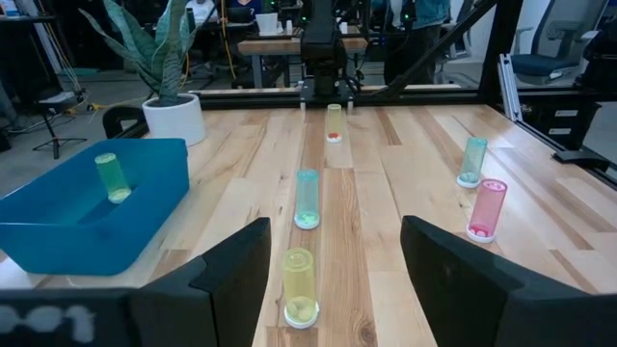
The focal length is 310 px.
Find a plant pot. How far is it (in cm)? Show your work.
Position in the image: (174, 120)
Endpoints: (149, 127), (201, 115)
Size in pixels = √((201 − 149)² + (127 − 115)²) = 53 px
True size ≈ 9.2 cm
Depth = focal length × true size / size in pixels = 310 × 9.2 / 53 = 53.8 cm
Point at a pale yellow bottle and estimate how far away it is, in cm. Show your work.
Position in the image: (299, 278)
Endpoints: (284, 288), (315, 287)
Size in pixels = √((315 − 284)² + (288 − 287)²) = 31 px
True size ≈ 2.3 cm
Depth = focal length × true size / size in pixels = 310 × 2.3 / 31 = 23.0 cm
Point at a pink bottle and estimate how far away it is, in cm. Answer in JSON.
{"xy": [494, 188], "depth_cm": 29.6}
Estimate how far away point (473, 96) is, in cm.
72.6
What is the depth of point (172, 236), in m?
0.344
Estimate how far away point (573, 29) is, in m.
3.083
